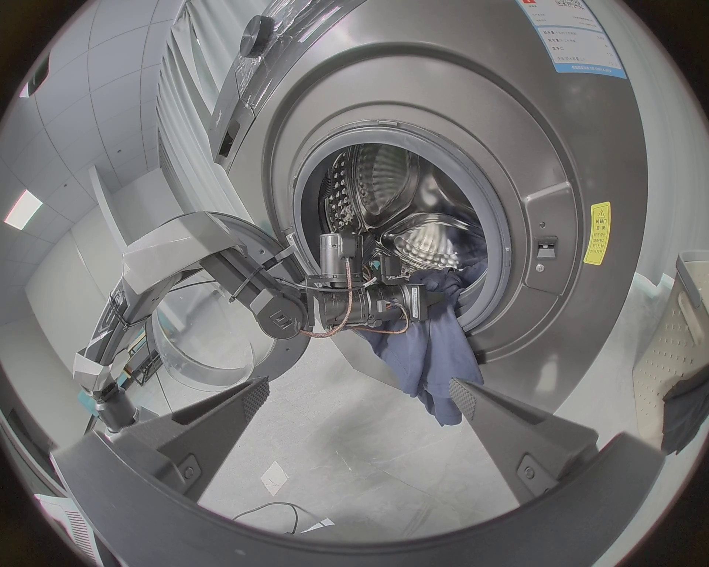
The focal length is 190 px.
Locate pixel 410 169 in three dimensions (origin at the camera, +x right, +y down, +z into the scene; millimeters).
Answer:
(131, -270, 406)

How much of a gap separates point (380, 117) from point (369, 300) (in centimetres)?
19.9

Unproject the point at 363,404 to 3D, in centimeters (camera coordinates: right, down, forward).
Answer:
(2.8, 38.8, 55.0)

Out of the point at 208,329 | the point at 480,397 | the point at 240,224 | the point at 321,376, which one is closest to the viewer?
the point at 480,397

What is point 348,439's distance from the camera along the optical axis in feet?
1.527

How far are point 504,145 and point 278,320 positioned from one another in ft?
0.913

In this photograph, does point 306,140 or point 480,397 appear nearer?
point 480,397

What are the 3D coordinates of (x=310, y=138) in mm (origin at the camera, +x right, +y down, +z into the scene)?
(-55, -177, 197)

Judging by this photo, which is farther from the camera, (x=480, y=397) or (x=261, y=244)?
(x=261, y=244)

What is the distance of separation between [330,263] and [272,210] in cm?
20.2

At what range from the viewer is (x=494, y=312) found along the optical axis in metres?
0.195

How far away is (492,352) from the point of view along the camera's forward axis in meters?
0.230

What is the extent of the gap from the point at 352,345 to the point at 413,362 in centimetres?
27.5

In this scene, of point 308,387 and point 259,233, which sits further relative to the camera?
point 308,387

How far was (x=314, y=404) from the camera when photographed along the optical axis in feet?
2.014

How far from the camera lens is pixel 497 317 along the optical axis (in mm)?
197

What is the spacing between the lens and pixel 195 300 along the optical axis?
0.331 m

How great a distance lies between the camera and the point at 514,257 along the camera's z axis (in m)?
0.148

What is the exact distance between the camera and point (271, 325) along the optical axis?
0.709ft

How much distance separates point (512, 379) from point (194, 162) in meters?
2.251

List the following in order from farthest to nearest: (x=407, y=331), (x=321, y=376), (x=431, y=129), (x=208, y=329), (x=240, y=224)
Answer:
(x=321, y=376), (x=208, y=329), (x=240, y=224), (x=407, y=331), (x=431, y=129)

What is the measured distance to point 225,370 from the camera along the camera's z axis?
415 millimetres

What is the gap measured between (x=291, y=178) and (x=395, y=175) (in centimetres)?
29.9
